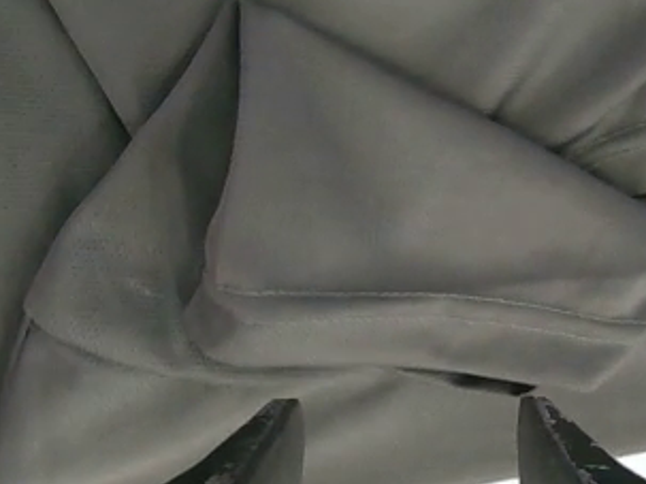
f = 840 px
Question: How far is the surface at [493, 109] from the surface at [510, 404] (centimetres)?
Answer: Around 8.9 centimetres

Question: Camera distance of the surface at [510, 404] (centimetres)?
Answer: Around 24.0 centimetres

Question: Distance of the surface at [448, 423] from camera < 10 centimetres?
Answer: No

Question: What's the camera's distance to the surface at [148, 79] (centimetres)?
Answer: Around 18.2 centimetres

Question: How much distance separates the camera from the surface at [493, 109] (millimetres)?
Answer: Around 202 millimetres

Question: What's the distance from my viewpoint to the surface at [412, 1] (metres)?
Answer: Around 0.190 metres

